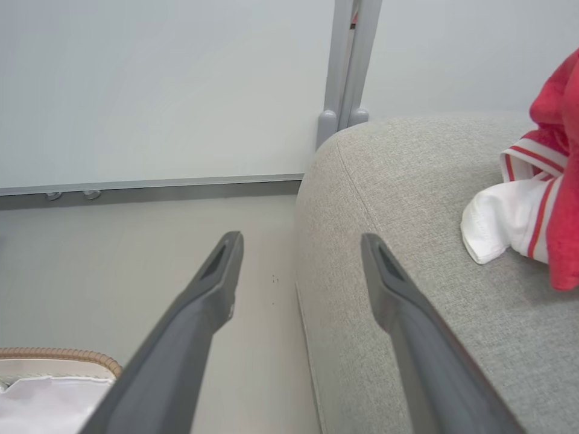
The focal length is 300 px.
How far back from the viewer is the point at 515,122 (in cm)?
33.3

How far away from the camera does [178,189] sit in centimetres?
78.1

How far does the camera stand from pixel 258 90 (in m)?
0.573

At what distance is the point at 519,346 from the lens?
161 mm

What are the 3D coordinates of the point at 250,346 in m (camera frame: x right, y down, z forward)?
(-0.065, 0.217, 0.495)

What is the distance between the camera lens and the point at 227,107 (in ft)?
1.927

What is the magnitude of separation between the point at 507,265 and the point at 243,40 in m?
0.516

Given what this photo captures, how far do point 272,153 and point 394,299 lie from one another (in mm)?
619

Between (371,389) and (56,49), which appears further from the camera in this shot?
(56,49)

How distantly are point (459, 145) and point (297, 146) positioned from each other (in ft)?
1.351

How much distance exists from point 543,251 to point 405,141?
6.80 inches

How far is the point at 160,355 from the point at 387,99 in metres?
0.672

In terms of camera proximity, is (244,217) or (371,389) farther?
(244,217)

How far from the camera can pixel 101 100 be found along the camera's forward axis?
21.37 inches

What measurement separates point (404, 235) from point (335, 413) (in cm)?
16.8

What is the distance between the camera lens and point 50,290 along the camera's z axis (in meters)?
0.554

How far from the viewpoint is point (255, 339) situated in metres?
0.504

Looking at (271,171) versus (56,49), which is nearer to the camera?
(56,49)

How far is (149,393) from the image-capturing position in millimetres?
57

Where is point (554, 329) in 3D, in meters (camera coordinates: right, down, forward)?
(0.150, 0.064, 0.162)

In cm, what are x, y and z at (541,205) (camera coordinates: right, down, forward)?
(15.9, -0.7, 18.3)

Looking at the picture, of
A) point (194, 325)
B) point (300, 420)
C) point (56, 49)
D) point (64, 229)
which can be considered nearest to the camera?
point (194, 325)

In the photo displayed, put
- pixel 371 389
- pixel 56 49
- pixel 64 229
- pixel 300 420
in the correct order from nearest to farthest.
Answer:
pixel 371 389 < pixel 300 420 < pixel 56 49 < pixel 64 229
